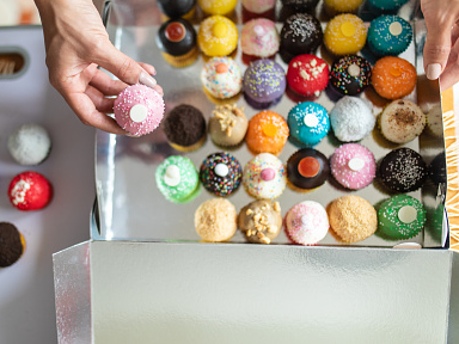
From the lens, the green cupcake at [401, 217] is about 591 mm away.
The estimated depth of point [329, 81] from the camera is 651 mm.
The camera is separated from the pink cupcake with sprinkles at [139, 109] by 579 mm.
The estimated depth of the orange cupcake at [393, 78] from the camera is 624 mm.
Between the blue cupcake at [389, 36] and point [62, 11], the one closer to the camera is point [62, 11].
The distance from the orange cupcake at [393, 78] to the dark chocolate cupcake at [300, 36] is 92 mm.
